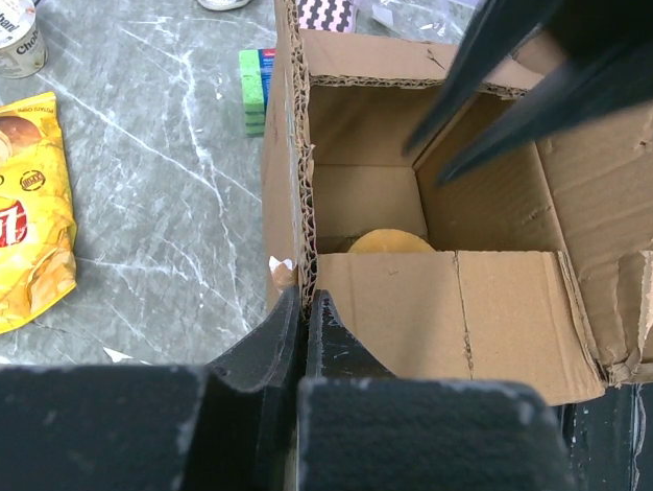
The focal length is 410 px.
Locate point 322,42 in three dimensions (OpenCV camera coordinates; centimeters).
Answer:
(-0.2, -12.8, 25.8)

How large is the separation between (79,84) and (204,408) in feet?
1.86

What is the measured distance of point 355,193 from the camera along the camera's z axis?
1.461ft

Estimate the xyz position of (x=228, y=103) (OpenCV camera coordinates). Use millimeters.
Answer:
(-118, -172, 496)

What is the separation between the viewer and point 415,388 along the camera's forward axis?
3.3cm

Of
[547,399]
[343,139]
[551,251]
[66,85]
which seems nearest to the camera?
[547,399]

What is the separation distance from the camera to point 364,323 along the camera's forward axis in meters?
0.22

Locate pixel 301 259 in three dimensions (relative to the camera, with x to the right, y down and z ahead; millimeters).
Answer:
(-8, 5, 138)

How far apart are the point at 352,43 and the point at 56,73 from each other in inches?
16.29

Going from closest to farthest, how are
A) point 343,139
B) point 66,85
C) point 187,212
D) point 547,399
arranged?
point 547,399 → point 343,139 → point 187,212 → point 66,85

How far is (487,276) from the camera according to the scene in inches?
9.69

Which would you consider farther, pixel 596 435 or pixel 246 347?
pixel 596 435

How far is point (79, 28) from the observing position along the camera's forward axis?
1.673ft

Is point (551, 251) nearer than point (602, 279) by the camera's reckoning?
No

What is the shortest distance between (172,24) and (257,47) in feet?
0.37

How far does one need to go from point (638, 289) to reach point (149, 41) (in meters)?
0.57

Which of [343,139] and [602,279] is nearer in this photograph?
[602,279]

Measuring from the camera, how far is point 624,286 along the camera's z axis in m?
0.24

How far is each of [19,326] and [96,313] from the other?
0.06 meters

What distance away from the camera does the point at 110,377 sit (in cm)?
3.4

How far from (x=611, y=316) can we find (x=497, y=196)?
13.1 cm

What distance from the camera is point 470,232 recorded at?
0.37 m

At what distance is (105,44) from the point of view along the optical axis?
0.51 m
